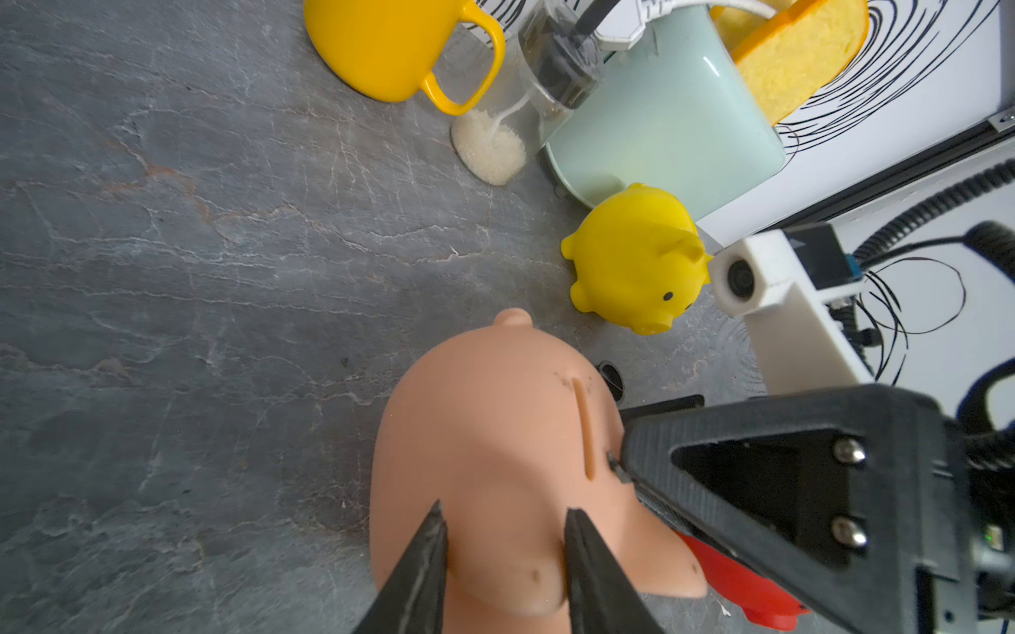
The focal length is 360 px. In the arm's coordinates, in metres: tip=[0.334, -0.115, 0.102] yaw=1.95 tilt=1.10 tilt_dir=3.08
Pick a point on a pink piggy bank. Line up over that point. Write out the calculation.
Pink piggy bank: pixel (494, 438)
Spot straight below the gripper: (504, 521)
Gap right in the picture: about 0.001 m
Gap up in the picture: about 0.020 m
Picture right, in the arm's axes = (cos(yaw), sin(yaw)) = (cos(1.95), sin(1.95)) = (-0.370, 0.929)
Picture up, in the arm's axes = (-sin(yaw), cos(yaw)) = (-0.929, -0.370)
Move = gap right * picture right + gap up * picture up = 0.001 * (-0.370, 0.929) + 0.020 * (-0.929, -0.370) = (-0.019, -0.006) m
Target = tip + move = (0.334, -0.115) + (-0.019, -0.006) = (0.315, -0.121) m
Distance to move = sqrt((-0.019)^2 + (-0.006)^2) = 0.01992 m
Lined up already (within 0.02 m)? 0.01992 < 0.02, so yes
